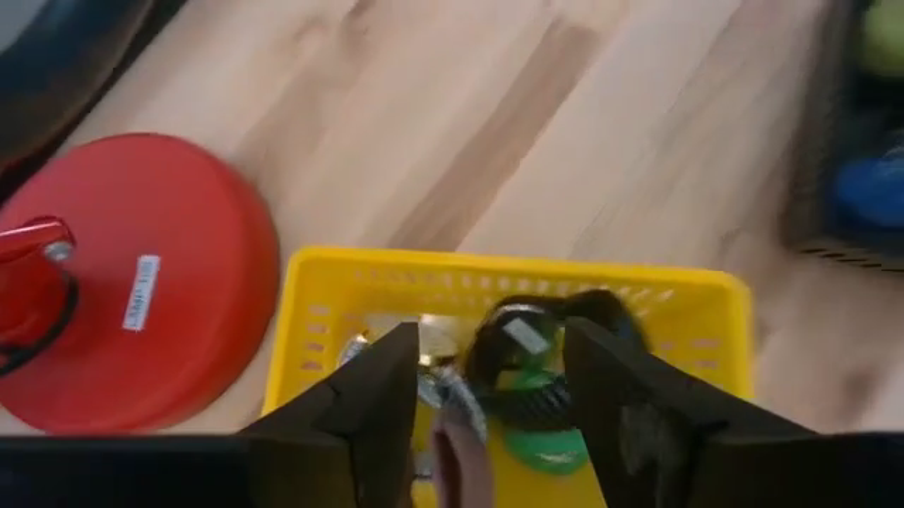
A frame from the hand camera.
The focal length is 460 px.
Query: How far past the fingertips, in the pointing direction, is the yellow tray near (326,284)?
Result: 6.0 cm
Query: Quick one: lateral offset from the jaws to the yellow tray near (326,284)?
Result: left 5.8 cm
